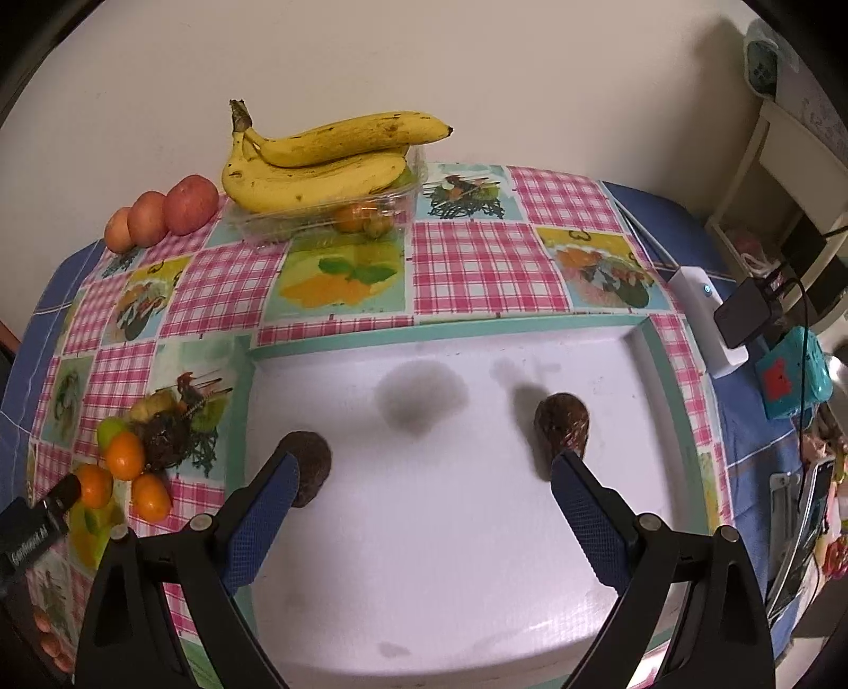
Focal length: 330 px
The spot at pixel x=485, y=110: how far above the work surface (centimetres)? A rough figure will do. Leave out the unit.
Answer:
9
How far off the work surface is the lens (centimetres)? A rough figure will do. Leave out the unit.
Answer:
18
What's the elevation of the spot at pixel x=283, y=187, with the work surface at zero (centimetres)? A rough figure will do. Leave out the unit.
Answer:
7
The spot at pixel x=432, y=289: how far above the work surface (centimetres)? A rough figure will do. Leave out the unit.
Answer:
0
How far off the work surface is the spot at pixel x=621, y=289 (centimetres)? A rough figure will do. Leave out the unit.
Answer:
0
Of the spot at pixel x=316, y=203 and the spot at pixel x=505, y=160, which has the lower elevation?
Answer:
spot at pixel x=505, y=160
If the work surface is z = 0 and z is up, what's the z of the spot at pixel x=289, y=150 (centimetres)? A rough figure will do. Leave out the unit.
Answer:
9
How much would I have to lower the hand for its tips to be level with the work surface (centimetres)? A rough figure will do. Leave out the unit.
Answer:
6
